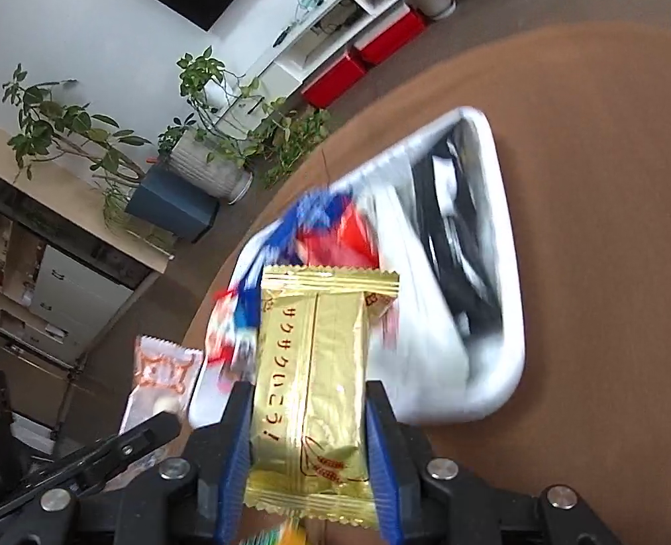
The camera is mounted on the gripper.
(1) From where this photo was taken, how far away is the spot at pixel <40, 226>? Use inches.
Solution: 101.7 in
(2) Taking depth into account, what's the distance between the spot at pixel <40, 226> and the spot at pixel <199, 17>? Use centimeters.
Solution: 207.8 cm
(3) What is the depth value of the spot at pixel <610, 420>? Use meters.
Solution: 0.130 m
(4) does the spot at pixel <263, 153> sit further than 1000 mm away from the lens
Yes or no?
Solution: yes
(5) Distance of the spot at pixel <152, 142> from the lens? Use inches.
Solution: 89.6 in
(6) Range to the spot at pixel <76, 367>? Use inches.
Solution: 158.7 in
